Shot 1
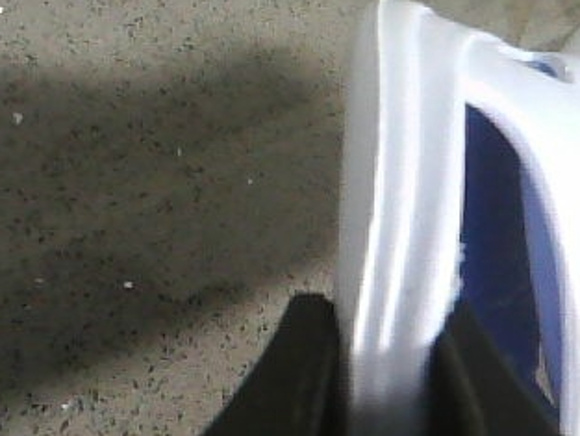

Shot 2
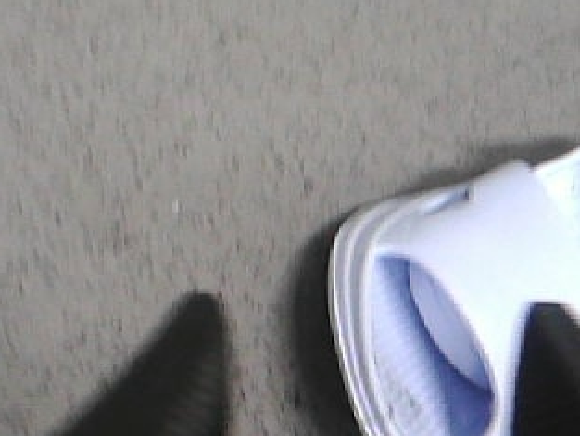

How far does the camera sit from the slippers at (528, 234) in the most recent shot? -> 35.7 cm
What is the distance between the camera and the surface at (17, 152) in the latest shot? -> 29.2 cm
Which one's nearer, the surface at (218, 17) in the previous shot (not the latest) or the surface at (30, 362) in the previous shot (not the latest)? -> the surface at (30, 362) in the previous shot (not the latest)
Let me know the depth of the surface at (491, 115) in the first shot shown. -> 13.6 cm
